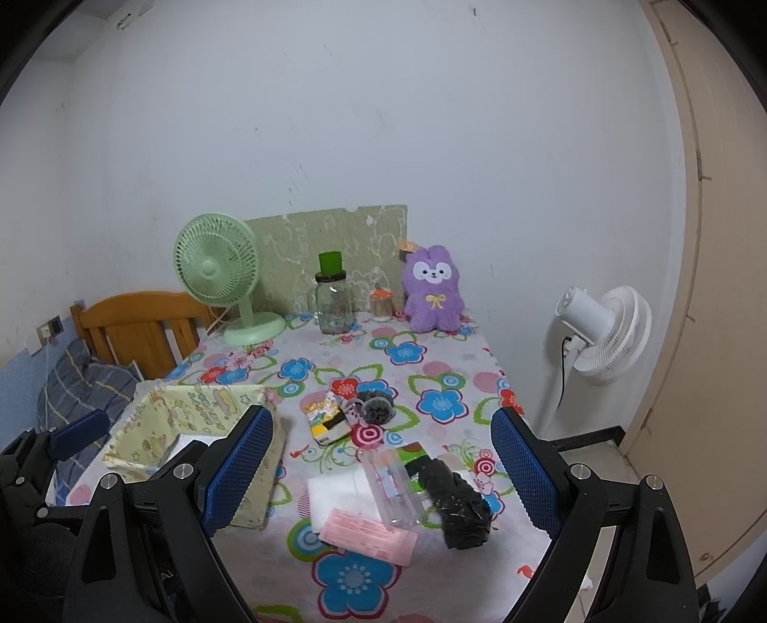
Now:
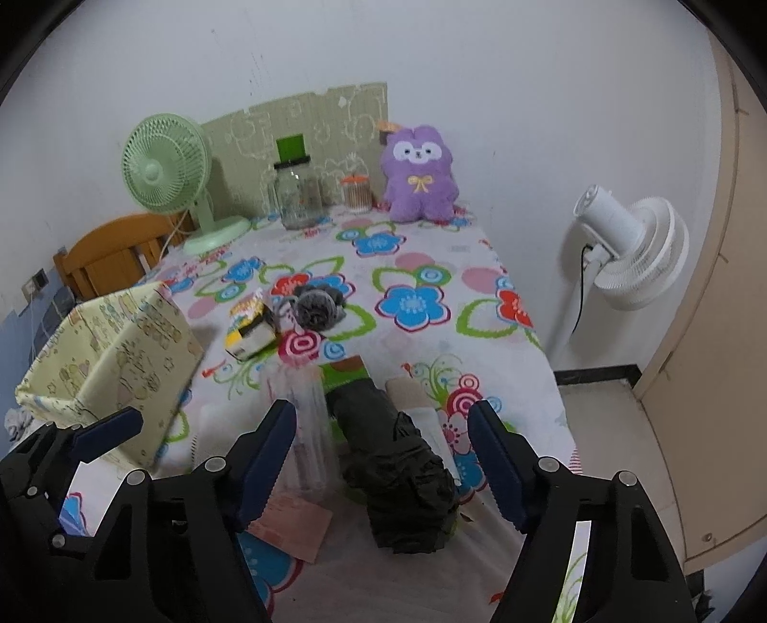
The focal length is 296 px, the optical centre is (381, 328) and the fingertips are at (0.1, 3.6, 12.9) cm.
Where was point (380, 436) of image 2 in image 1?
[448, 484]
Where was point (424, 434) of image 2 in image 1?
[469, 482]
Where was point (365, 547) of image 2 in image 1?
[439, 551]
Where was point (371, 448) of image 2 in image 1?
[446, 490]
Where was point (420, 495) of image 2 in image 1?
[474, 510]
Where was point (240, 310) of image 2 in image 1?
[317, 408]
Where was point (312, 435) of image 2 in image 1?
[404, 489]
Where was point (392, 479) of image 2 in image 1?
[458, 504]
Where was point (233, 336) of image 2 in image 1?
[318, 428]
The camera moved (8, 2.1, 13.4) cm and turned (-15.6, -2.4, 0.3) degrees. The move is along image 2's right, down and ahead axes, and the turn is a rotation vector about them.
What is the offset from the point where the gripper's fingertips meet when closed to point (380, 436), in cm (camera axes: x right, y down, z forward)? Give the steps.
In image 1: (448, 484)
Lens distortion: too large to triangulate
Depth ≈ 15.2 cm
Right of the camera ≈ 0.0 cm
Down from the camera ≈ 5.9 cm
Offset = (right, down, depth) - fingertips = (0.0, 5.9, 15.2) - (0.1, 3.6, 12.9) = (-0.1, 2.3, 2.3) cm
Would the fingertips close on that exact spot? no
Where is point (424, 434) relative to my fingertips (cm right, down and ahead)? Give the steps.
In image 1: (469, 482)
Lens distortion: too large to triangulate
Depth ≈ 18.4 cm
Right of the camera ≈ 2.9 cm
Down from the camera ≈ 7.0 cm
Offset = (right, down, depth) - fingertips = (2.9, 7.0, 18.4) - (0.1, 3.6, 12.9) = (2.8, 3.4, 5.5) cm
Would the fingertips close on that exact spot? no
